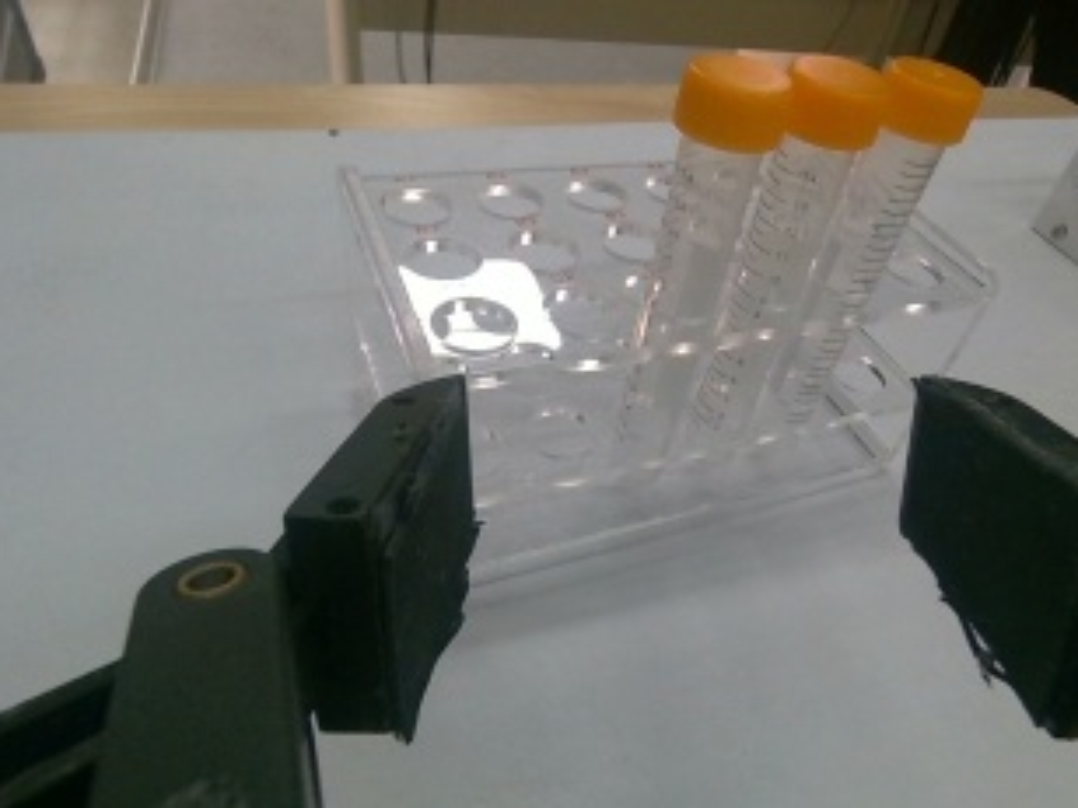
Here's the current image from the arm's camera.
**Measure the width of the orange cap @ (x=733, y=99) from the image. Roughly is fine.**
Roughly 2 cm

